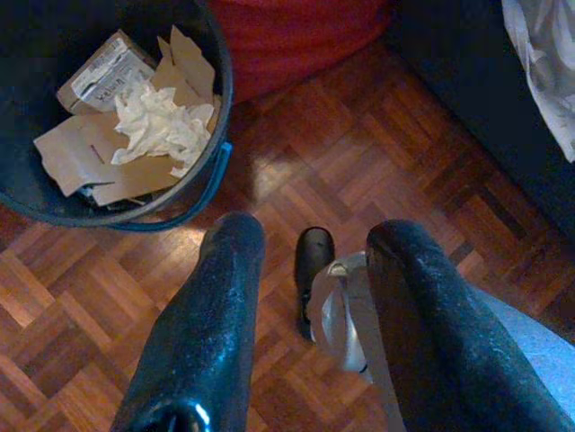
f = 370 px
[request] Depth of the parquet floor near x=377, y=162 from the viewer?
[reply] The parquet floor near x=377, y=162 sits about 656 millimeters away.
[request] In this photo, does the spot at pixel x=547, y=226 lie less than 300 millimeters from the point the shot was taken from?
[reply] No
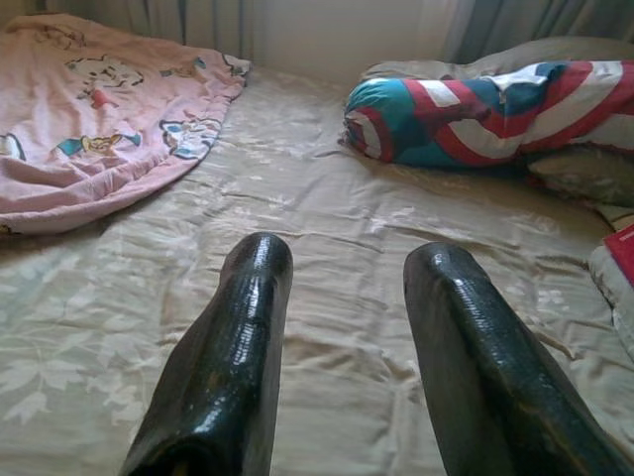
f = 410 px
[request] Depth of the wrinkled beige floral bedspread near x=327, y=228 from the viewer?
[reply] The wrinkled beige floral bedspread near x=327, y=228 sits about 697 millimeters away.
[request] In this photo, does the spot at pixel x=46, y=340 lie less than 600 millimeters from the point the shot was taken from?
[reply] Yes
